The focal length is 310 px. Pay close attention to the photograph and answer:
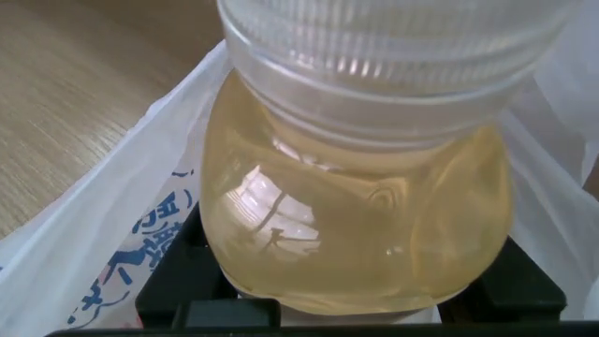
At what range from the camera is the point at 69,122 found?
28.8cm

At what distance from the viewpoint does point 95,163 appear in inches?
10.38

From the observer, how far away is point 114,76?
32.7 centimetres

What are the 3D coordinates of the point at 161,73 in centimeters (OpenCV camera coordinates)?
(-15.0, -10.4, 33.2)

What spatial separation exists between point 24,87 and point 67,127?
8.3 cm

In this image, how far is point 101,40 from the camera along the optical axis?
35.9cm

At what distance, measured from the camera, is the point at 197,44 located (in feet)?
1.191

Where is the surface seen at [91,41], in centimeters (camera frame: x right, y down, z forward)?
(-24.5, -15.0, 35.7)

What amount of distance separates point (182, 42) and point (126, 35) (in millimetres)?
71

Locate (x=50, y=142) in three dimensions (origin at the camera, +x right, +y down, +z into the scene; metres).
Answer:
(-0.225, -0.023, 0.273)

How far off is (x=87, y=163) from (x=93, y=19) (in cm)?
23.2

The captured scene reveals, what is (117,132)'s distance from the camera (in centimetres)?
28.4

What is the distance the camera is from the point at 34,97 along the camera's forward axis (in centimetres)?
30.3

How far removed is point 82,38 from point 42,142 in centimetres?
15.9

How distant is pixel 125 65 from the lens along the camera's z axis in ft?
1.105

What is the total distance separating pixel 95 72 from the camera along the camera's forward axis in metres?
0.328

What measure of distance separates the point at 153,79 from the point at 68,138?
10.0cm
